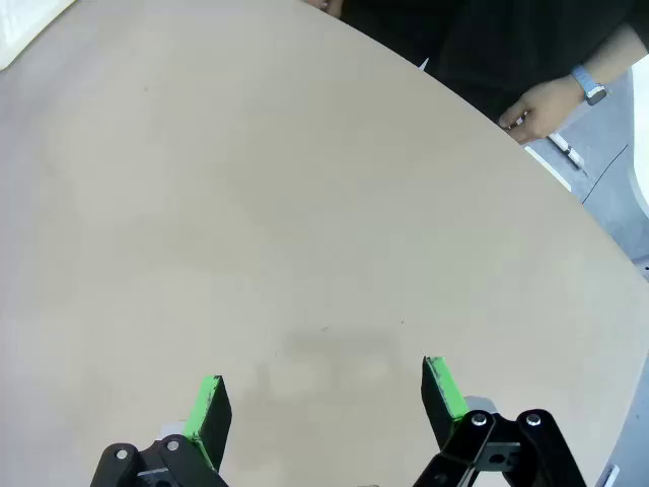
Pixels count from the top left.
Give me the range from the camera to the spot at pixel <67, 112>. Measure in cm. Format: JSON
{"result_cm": 26.2}

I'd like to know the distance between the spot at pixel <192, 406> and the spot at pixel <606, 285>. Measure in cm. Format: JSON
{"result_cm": 42.7}

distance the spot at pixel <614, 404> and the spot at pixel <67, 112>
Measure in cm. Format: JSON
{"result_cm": 65.1}

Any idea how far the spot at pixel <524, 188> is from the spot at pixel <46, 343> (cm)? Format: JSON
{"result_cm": 45.5}

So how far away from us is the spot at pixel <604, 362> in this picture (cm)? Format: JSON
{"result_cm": 30.6}

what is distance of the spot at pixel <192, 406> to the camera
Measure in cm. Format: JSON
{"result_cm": 23.8}

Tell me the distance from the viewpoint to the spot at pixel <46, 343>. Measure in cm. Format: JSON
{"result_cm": 22.4}

